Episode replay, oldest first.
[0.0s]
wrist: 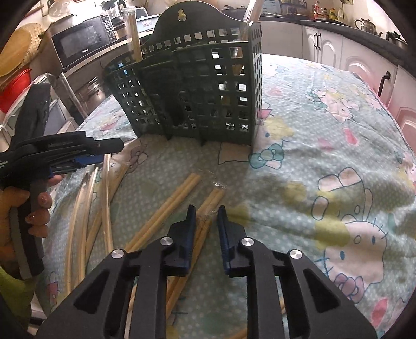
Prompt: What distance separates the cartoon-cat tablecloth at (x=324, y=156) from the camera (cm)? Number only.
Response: 13.5

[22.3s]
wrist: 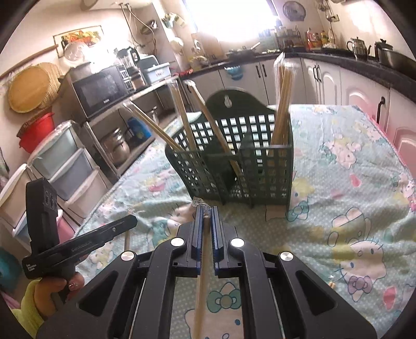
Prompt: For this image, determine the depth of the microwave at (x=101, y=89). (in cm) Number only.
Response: 76.6

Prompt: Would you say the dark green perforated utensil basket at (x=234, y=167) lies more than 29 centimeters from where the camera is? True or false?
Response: False

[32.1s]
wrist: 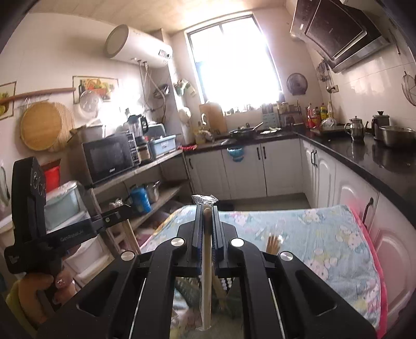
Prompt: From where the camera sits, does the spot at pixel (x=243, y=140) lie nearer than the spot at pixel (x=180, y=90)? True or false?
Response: True

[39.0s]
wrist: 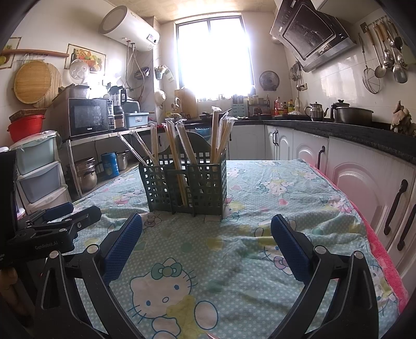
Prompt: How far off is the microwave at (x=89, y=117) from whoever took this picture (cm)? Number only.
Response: 87.1

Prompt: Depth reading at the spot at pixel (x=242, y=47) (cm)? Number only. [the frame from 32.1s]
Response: 177.0

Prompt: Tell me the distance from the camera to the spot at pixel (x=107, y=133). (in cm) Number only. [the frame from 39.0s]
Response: 108.0

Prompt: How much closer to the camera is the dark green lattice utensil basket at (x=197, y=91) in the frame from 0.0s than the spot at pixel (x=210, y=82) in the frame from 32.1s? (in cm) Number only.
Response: 197.8

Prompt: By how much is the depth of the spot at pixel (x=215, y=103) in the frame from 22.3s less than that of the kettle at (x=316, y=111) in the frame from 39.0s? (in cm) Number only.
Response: 63.8

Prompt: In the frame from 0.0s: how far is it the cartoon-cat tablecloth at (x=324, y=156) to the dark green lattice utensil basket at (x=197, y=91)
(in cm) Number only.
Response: 14.5

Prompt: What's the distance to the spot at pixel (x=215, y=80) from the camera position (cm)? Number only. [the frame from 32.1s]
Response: 207.6

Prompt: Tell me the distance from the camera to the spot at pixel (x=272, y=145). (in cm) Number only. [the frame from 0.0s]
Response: 15.8

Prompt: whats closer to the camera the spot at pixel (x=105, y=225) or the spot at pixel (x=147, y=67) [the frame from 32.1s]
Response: spot at pixel (x=105, y=225)

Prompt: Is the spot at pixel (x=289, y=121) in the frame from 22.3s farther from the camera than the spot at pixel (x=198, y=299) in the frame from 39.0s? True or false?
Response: True

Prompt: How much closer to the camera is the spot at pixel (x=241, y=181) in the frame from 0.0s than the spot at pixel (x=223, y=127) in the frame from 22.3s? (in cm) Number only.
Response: 11.2

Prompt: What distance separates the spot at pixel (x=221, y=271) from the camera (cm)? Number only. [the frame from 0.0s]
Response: 10.0

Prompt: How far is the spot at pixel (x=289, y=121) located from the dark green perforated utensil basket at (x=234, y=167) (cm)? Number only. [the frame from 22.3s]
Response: 9.4

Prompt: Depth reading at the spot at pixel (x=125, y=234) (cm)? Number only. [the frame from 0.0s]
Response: 13.0

